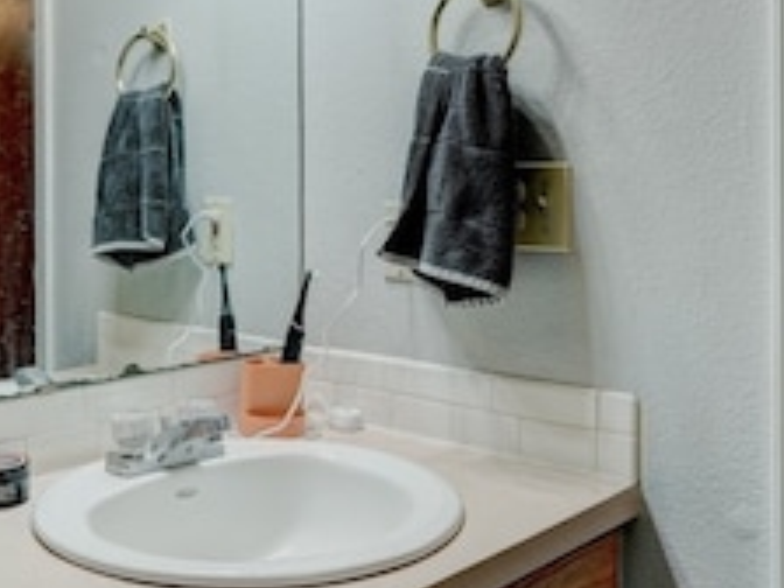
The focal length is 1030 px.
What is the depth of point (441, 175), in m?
1.385
